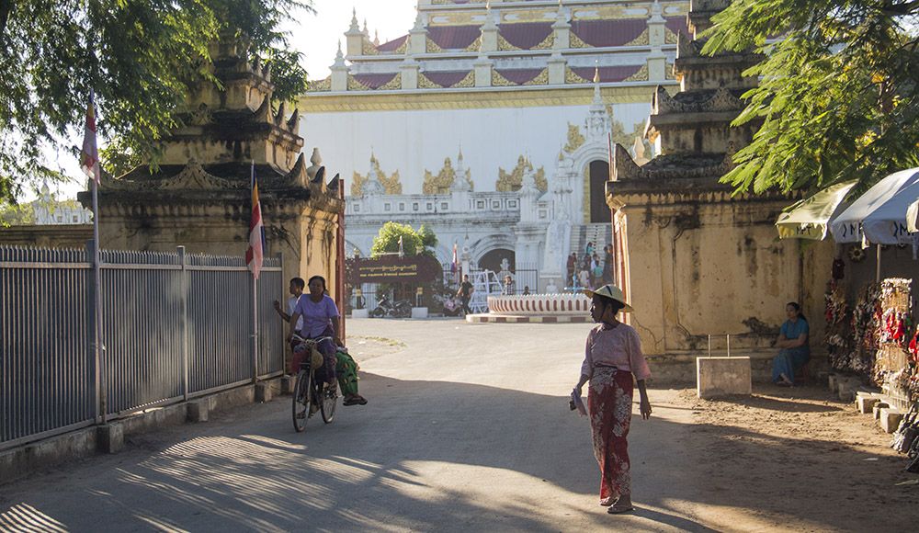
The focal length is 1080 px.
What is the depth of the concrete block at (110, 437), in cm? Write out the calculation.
Edge pixels: (110, 422), (110, 453)
Actual size ≈ 26.5 cm
Apparent size = 453 - 422 = 31 px
Distance from the camera = focal length × actual size / apparent size = 1080 × 26.5 / 31 = 923.2 cm
